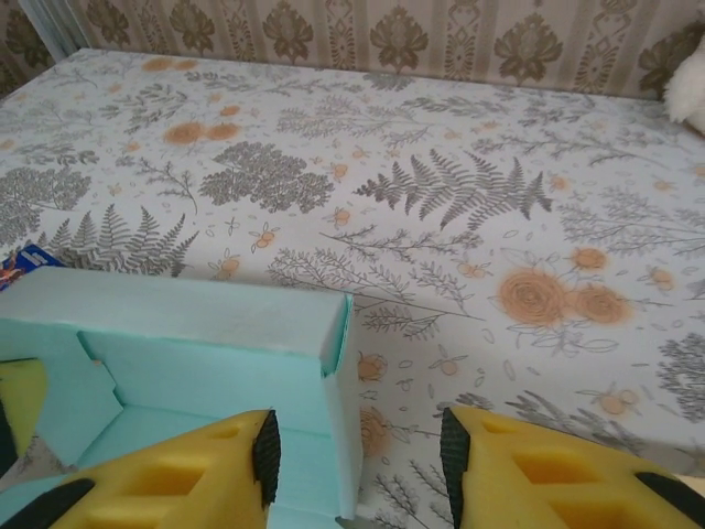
**Question:** Estimate how far from the lens the spot at pixel (x=347, y=193) is.
**Answer:** Close to 36.2 centimetres.

**Question:** Checking: how far is the spot at pixel (x=278, y=143) from the spot at pixel (x=347, y=193)?
**Answer:** 10.4 centimetres or so.

**Question:** Which is further off, the spot at pixel (x=194, y=69) or the spot at pixel (x=205, y=292)?
**Answer:** The spot at pixel (x=194, y=69) is further.

**Question:** I want the one farther from the camera, the spot at pixel (x=448, y=399) or the spot at pixel (x=278, y=143).
**Answer:** My answer is the spot at pixel (x=278, y=143).

**Question:** Length of the straight line joining the spot at pixel (x=448, y=399) and the spot at pixel (x=194, y=69)?
**Answer:** I get 49.8 centimetres.

**Question:** How far apart, point to point, are the spot at pixel (x=669, y=322) and the spot at pixel (x=205, y=292)?
**Answer:** About 27.2 centimetres apart.

